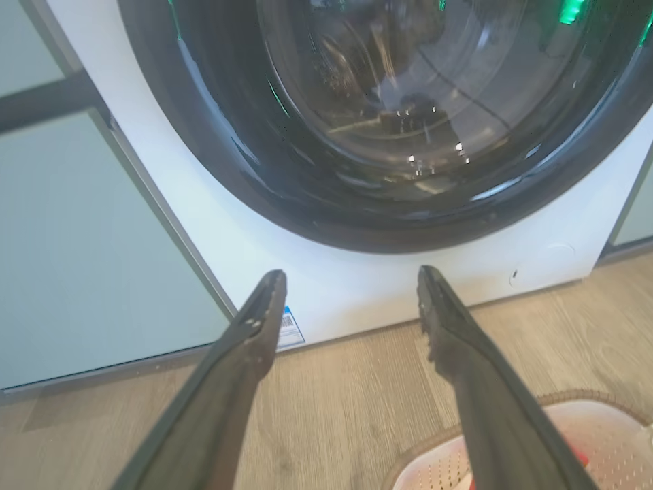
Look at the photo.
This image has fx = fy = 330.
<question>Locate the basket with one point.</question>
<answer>(x=607, y=435)</answer>
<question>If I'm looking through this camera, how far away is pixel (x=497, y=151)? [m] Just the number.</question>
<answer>0.345</answer>
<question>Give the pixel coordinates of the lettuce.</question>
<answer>no lettuce visible</answer>
